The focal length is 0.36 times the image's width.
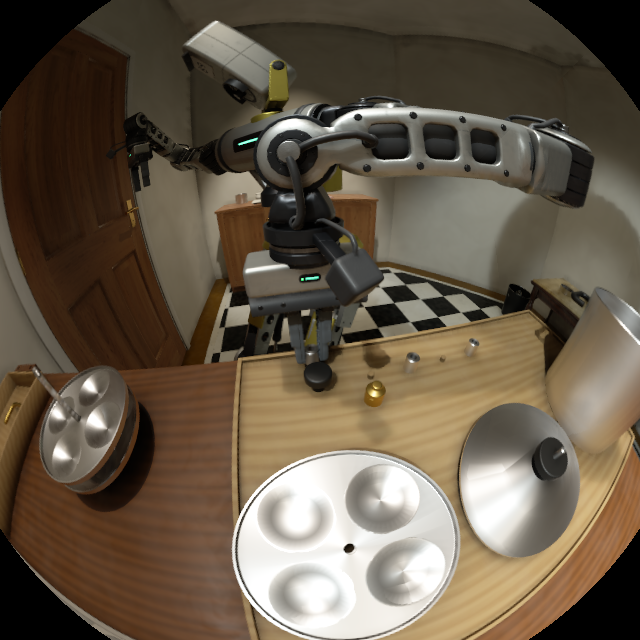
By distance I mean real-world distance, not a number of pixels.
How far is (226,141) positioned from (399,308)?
171.1 cm

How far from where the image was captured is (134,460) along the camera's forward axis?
171mm

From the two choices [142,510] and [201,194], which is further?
[201,194]

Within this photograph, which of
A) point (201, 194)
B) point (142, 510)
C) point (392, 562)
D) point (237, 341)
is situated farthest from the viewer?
point (201, 194)

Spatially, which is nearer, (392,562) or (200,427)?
(392,562)

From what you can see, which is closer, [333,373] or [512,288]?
[333,373]

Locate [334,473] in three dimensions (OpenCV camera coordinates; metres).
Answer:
(0.012, 0.125, 0.158)

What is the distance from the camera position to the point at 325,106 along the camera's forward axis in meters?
0.283

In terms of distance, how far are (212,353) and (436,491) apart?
5.090ft

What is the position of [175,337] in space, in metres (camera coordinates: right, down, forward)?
(-0.953, 0.115, 1.310)

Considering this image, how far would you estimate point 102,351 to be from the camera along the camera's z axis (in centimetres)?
61.8

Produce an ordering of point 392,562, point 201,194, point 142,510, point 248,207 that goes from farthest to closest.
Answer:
point 201,194, point 248,207, point 142,510, point 392,562

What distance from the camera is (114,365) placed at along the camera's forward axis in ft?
2.235

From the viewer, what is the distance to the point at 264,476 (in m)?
0.176

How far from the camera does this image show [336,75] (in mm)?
1293

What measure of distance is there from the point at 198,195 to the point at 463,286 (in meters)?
2.896

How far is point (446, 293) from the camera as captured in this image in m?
2.024

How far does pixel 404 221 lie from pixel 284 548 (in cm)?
267.8

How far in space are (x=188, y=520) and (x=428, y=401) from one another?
288mm

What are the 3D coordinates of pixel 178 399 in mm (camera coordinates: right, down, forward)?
(-185, 104, 250)

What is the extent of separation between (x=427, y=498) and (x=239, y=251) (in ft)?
6.710

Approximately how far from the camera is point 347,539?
11.2 cm

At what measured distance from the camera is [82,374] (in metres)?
0.192
